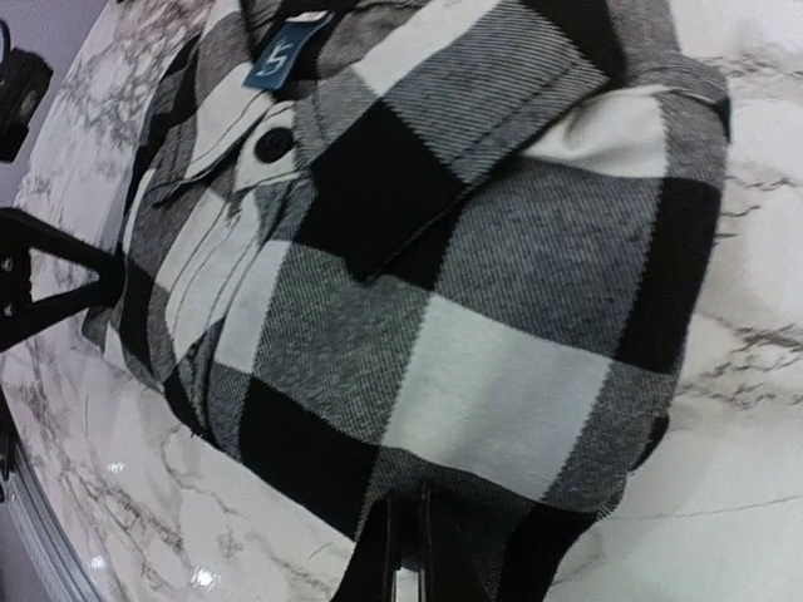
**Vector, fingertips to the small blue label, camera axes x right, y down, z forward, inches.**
-1.5, -4.8, 0.9

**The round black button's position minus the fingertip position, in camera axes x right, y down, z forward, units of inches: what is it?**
-1.3, -3.7, 0.6

